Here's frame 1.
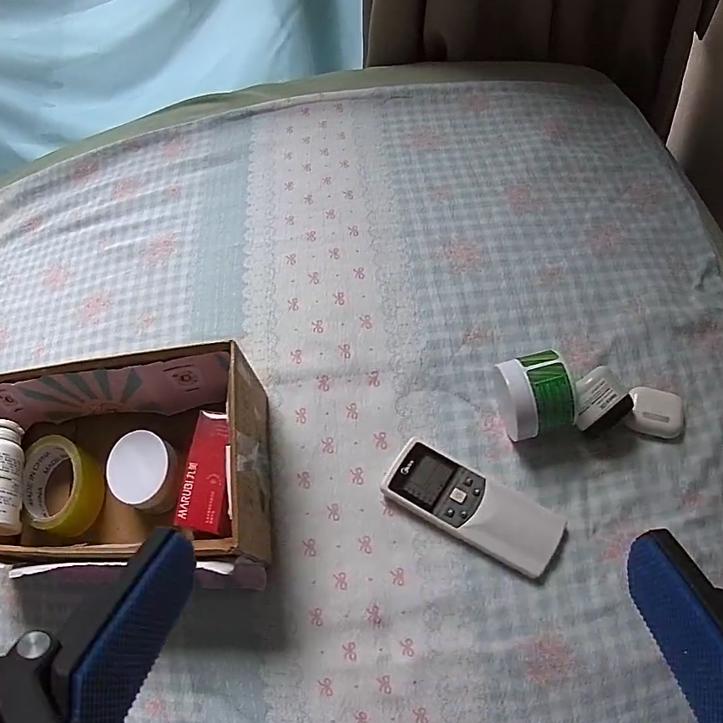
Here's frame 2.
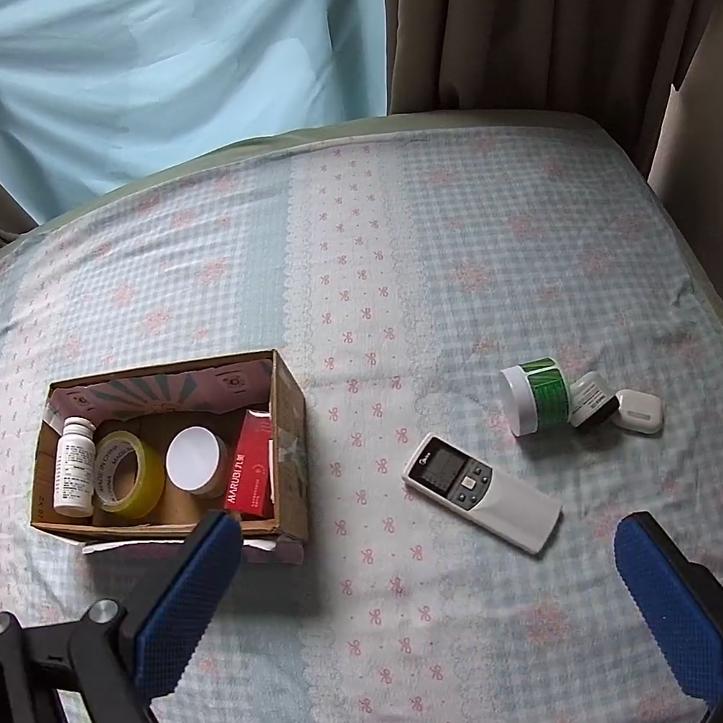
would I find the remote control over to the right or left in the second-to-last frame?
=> Right.
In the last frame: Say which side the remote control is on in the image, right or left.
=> Right.
